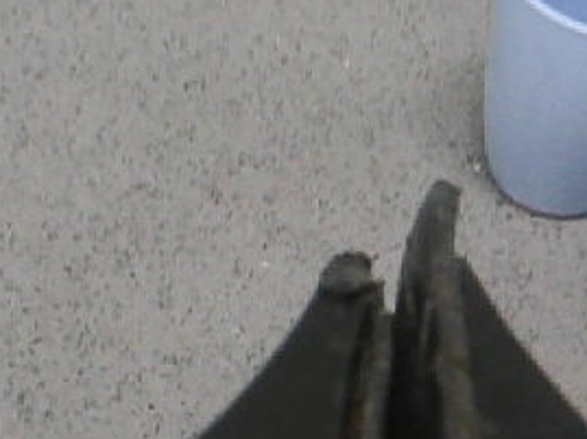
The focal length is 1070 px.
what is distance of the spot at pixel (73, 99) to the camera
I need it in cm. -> 44.8 cm
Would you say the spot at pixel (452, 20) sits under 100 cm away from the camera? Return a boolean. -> true
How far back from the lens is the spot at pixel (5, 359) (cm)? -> 37.0 cm
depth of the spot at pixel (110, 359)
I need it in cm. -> 37.1 cm
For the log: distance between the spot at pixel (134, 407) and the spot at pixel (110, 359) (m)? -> 0.020 m
